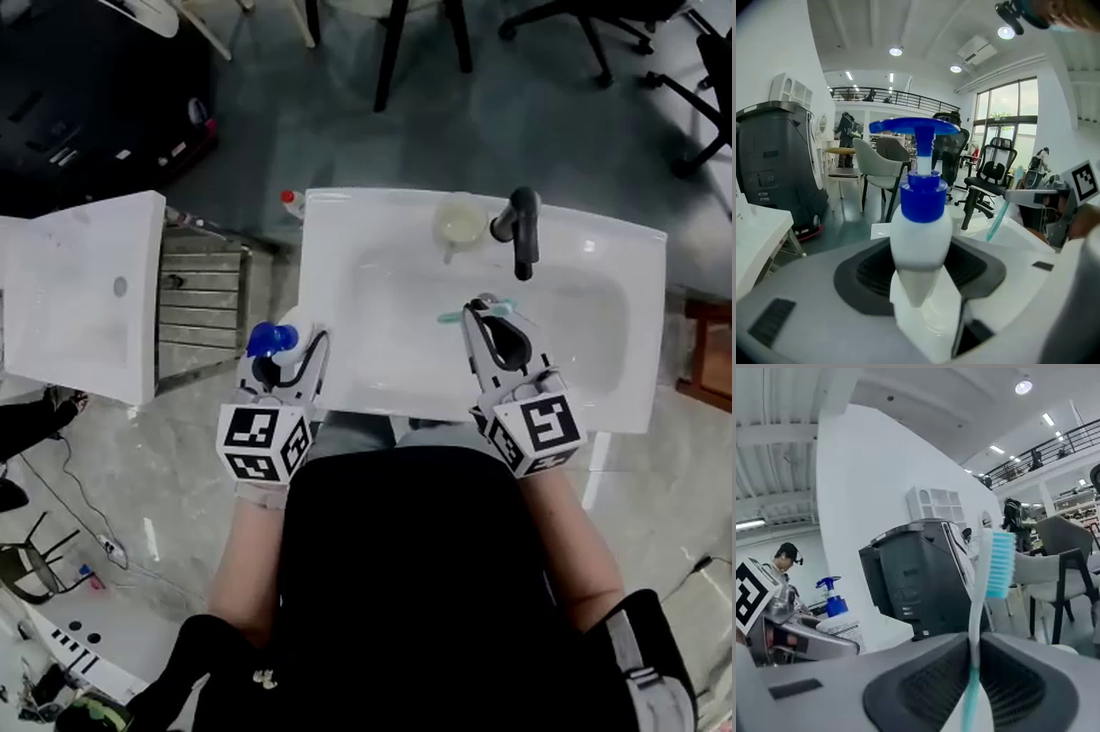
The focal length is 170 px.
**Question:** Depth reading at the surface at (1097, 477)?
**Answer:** 0.51 m.

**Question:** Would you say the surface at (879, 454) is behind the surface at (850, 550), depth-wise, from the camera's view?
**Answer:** Yep.

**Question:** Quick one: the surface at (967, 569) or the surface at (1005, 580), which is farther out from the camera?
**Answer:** The surface at (967, 569).

